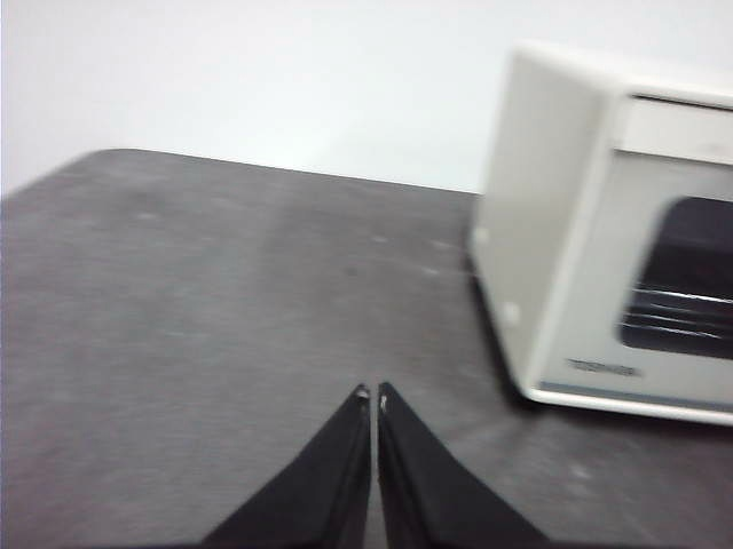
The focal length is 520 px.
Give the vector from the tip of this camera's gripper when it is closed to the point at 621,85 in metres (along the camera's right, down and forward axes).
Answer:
(0.106, -0.109, 0.093)

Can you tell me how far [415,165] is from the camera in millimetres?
708

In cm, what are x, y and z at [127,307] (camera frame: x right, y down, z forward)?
(-18.3, 2.4, 38.7)

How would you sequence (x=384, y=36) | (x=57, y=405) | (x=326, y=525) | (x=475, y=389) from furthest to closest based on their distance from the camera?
(x=384, y=36) → (x=475, y=389) → (x=57, y=405) → (x=326, y=525)

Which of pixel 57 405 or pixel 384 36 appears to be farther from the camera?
pixel 384 36

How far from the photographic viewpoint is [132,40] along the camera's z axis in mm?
639

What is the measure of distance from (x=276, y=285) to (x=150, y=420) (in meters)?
0.170

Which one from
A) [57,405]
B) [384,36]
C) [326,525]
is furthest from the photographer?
[384,36]

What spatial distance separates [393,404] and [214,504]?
0.187m

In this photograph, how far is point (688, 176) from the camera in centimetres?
24.2

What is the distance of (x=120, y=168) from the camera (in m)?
0.648

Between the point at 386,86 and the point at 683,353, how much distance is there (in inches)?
19.26

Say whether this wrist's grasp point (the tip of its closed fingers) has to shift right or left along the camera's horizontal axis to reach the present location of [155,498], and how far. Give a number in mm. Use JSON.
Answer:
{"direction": "left", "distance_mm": 105}

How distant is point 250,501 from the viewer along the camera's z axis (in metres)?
0.074

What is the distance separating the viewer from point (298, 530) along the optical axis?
67mm

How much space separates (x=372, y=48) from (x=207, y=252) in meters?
0.338

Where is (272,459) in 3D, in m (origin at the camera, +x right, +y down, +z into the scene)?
(-0.055, 0.099, 0.279)

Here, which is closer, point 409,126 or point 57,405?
point 57,405

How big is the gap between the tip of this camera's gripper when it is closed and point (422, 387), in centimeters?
22.1

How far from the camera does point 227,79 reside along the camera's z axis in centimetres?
65.9

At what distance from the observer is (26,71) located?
0.656m

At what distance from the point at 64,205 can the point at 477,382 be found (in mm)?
446

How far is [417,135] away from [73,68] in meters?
0.441

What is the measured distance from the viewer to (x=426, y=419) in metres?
0.320

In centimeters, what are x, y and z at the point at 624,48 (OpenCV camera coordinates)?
(30.2, -27.5, 63.4)

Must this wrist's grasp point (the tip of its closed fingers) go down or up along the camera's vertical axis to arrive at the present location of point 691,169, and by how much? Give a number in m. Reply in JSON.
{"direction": "up", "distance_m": 0.075}

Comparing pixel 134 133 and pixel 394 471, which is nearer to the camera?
pixel 394 471
